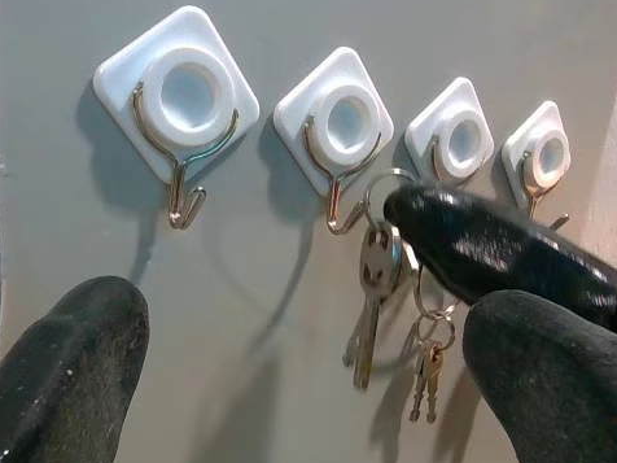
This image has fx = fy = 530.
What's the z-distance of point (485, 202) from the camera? 16.9 centimeters or so.
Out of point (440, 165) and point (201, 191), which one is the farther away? It's point (440, 165).
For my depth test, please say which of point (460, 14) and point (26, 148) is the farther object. Point (460, 14) is the more distant one.
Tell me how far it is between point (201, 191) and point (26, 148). Straight line: 5.5 centimeters.
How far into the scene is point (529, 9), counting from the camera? Roughly 25.6 centimeters.
